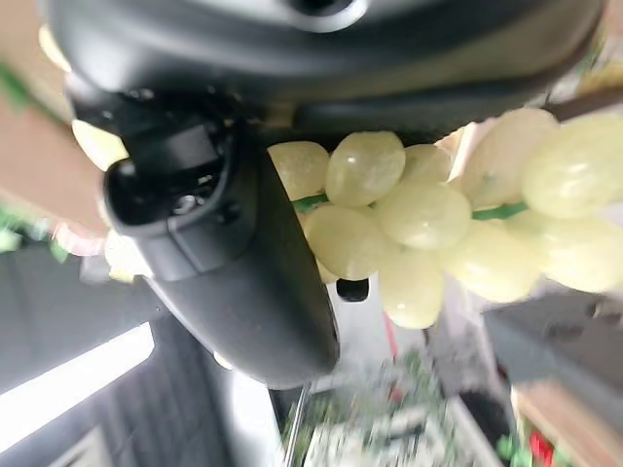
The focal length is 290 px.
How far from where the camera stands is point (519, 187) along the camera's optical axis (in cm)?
8.9

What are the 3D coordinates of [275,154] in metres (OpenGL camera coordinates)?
(-0.011, 0.028, -0.093)

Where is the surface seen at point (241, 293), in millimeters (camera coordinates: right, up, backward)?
(-15, -11, -65)

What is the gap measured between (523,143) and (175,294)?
0.10 meters

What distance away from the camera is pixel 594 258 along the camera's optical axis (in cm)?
8.5

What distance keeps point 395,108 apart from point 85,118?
5.6cm

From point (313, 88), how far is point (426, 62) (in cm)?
1.8

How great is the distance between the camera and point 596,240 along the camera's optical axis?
0.09 meters

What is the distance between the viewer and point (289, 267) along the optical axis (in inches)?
2.80

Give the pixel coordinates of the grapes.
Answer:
[419,209]

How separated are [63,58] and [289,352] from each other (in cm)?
8.0

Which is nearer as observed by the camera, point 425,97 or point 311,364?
point 425,97

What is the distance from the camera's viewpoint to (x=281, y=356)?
8.6cm

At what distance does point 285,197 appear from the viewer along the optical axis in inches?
2.77

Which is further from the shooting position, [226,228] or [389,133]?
[389,133]

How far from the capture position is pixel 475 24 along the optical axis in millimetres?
40

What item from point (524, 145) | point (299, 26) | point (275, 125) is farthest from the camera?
point (524, 145)

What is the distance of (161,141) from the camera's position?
0.05 metres
